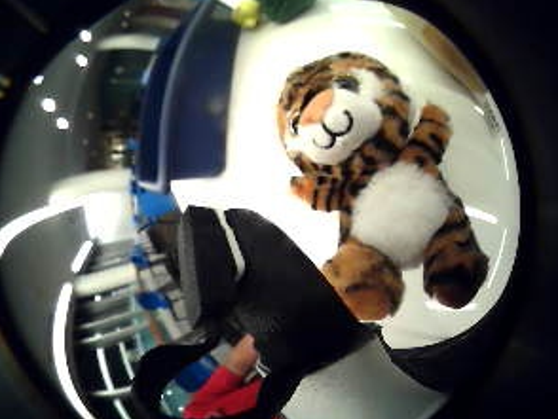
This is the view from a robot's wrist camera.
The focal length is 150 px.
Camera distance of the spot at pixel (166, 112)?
Approximately 9.6 centimetres.
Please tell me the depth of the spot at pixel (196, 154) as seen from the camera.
14.8 centimetres, roughly.
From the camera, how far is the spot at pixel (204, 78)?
That's 12.1 centimetres.
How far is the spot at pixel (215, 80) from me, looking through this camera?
It's 13.4 centimetres away.
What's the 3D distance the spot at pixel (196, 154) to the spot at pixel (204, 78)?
approx 9.9 centimetres
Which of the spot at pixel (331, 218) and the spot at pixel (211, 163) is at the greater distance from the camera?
The spot at pixel (211, 163) is further away.
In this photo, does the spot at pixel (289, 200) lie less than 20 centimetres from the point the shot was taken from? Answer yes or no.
yes
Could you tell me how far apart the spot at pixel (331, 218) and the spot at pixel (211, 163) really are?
Approximately 15.3 centimetres.
